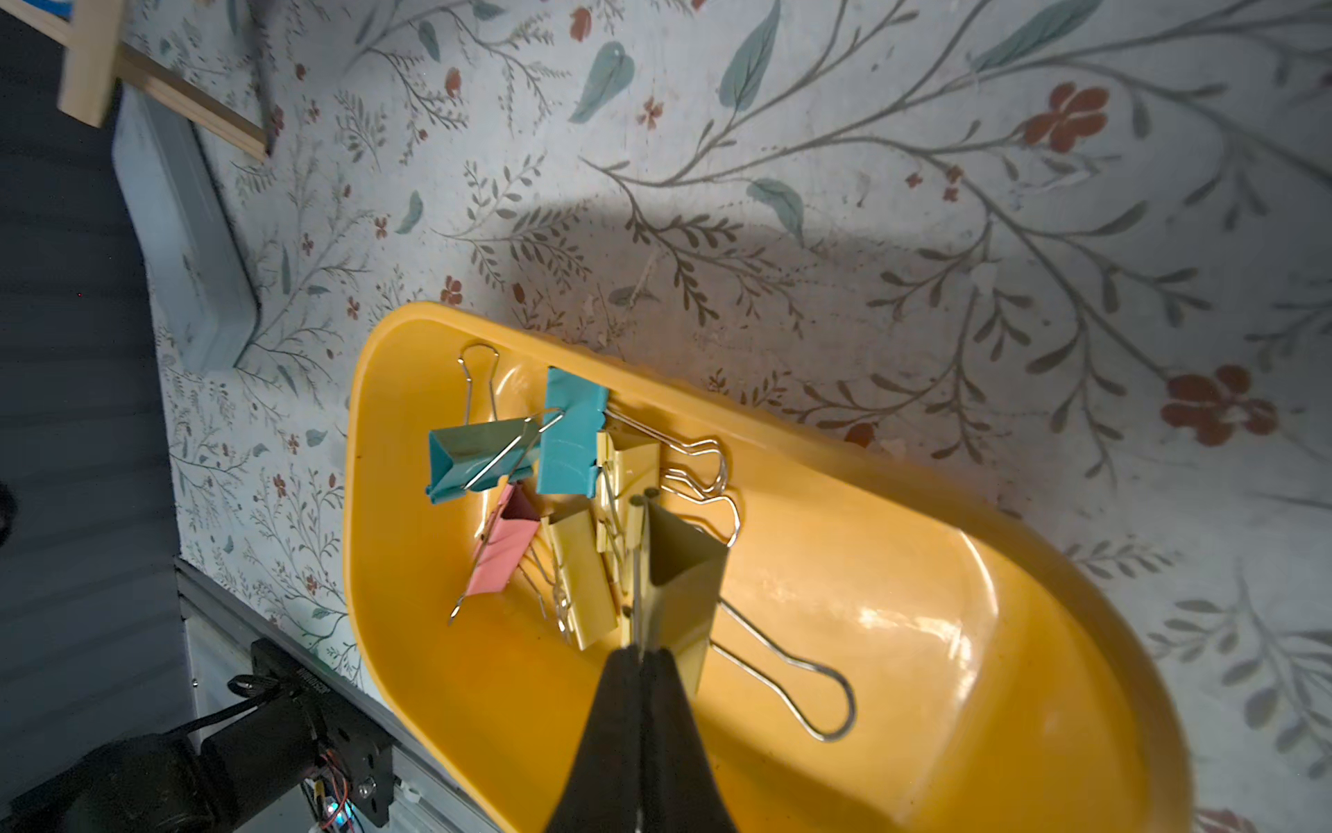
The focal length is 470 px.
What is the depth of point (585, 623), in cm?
20.1
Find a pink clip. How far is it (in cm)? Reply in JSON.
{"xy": [497, 553], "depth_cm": 22.2}
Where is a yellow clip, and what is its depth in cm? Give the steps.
Pixel: (566, 533)
Edges: (565, 515), (599, 639)
Size in the image = √((599 - 565)² + (639 - 515)²) = 129 px
True size ≈ 5.3 cm
Distance from the camera = focal length × true size / size in the image = 470 × 5.3 / 129 = 19.3 cm
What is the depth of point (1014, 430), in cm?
13.3
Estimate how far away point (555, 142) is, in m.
0.20
